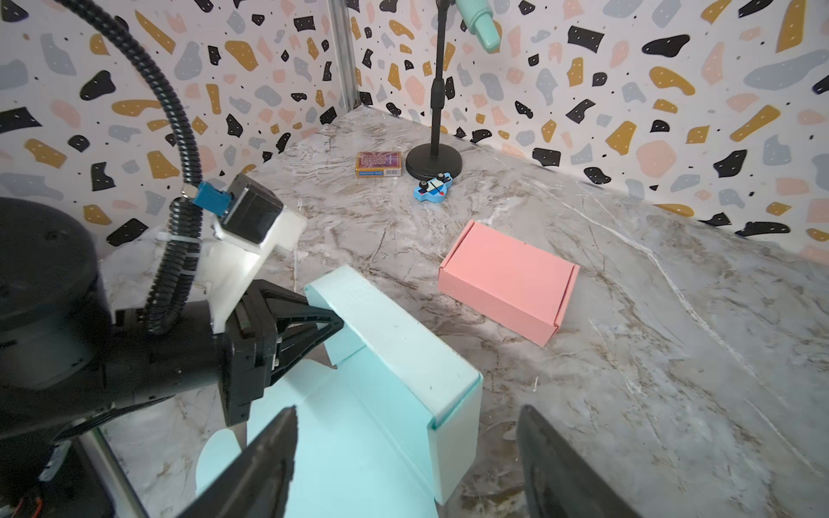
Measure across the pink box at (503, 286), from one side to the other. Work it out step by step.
Actual size ≈ 10.9 cm
Opposite edges: (490, 318), (523, 242)
Size in pixels = √((523 − 490)² + (318 − 242)²) = 83 px
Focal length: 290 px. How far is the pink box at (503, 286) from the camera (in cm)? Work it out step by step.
Distance = focal length × actual size ÷ size in pixels = 290 × 10.9 ÷ 83 = 38.1 cm
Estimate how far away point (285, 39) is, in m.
0.62
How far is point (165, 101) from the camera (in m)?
0.15
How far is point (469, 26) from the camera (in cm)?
36.6
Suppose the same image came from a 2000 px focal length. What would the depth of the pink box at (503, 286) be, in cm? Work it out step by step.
Distance = focal length × actual size ÷ size in pixels = 2000 × 10.9 ÷ 83 = 262.7 cm
